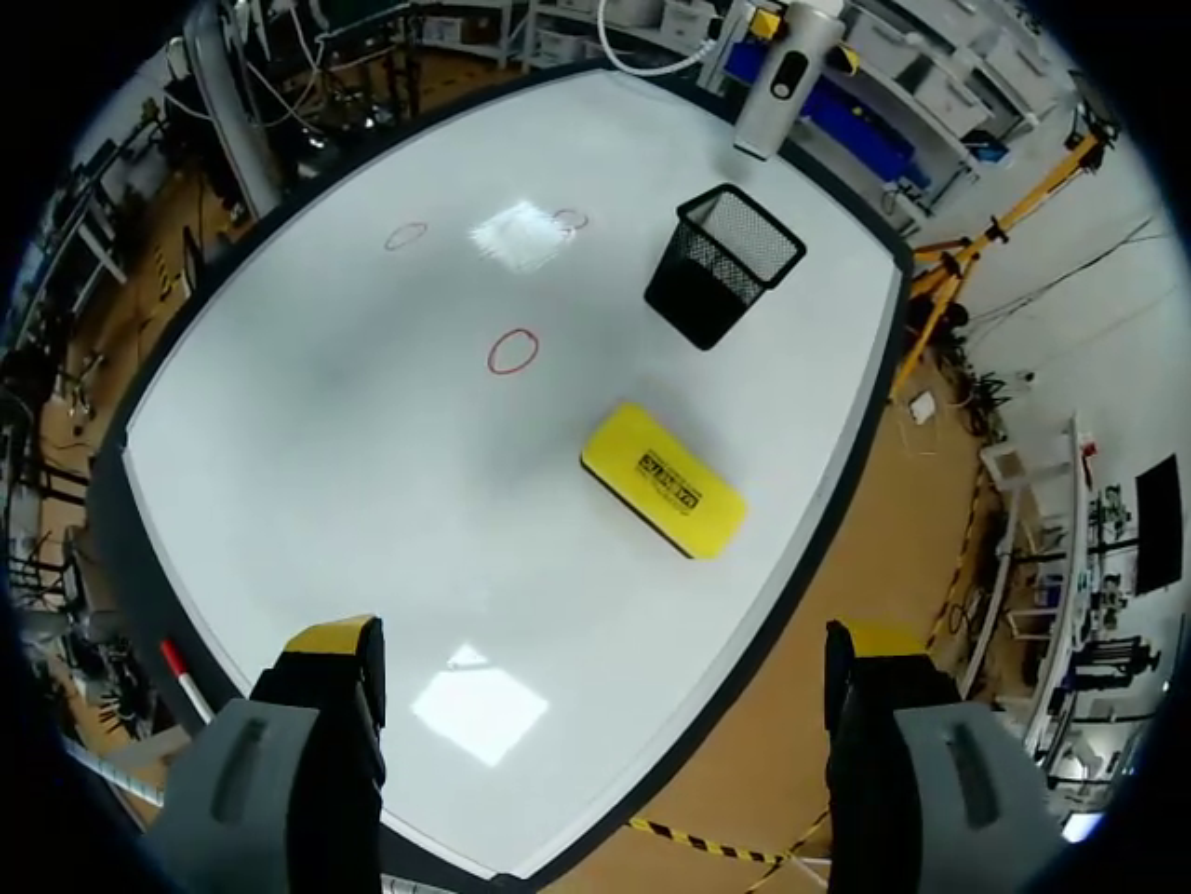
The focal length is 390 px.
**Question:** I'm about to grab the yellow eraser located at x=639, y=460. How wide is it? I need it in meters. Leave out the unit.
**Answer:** 0.050

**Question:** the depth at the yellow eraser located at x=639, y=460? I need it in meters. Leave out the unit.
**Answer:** 0.243

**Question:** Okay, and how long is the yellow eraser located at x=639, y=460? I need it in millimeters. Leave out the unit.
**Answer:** 109

